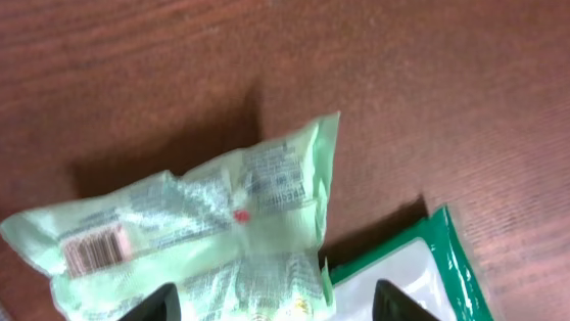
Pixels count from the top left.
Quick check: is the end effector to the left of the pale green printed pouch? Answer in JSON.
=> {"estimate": false}
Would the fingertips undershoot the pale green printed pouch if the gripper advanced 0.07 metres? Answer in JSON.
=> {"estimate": false}
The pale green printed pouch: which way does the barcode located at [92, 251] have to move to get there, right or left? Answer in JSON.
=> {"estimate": "right"}
